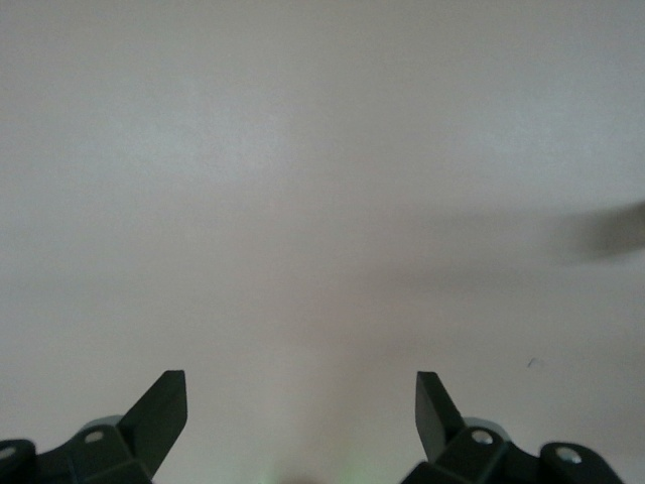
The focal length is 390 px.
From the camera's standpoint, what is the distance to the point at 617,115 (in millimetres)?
573

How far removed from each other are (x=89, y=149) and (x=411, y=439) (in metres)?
0.711

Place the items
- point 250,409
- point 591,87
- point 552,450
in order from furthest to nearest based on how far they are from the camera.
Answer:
point 250,409
point 591,87
point 552,450

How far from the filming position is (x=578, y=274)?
0.618m

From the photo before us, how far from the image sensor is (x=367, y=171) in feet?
1.950

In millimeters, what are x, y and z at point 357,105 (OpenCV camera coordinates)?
(47, -208, 577)

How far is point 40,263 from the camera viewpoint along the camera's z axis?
0.631 meters

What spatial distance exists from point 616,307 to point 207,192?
2.230 ft

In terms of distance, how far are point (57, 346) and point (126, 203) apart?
11.05 inches

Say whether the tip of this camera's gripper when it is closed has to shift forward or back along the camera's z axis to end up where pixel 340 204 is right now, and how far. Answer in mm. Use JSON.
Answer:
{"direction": "forward", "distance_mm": 440}

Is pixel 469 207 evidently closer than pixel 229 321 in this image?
Yes

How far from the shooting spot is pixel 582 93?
0.568m

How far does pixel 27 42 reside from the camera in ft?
1.868

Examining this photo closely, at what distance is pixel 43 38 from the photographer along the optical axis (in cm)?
56.8

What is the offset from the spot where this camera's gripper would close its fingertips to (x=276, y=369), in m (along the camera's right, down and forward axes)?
(-0.072, 0.145, 0.493)

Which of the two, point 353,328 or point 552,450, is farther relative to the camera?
point 353,328

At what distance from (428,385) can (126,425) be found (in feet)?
0.324

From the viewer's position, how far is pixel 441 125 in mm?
580

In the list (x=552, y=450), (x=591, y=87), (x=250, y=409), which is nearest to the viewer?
(x=552, y=450)

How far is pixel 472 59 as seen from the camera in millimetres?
562

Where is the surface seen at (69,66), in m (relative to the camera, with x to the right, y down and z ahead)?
(-0.380, -0.267, 0.574)

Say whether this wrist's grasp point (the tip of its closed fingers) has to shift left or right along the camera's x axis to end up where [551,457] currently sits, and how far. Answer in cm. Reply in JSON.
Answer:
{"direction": "right", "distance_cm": 6.7}

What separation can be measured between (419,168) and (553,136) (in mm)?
204

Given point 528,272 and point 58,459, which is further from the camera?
point 528,272

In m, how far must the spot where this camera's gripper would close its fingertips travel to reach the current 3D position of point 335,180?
0.464

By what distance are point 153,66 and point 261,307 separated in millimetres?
399

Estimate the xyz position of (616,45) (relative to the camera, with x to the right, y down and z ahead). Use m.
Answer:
(0.416, -0.287, 0.555)
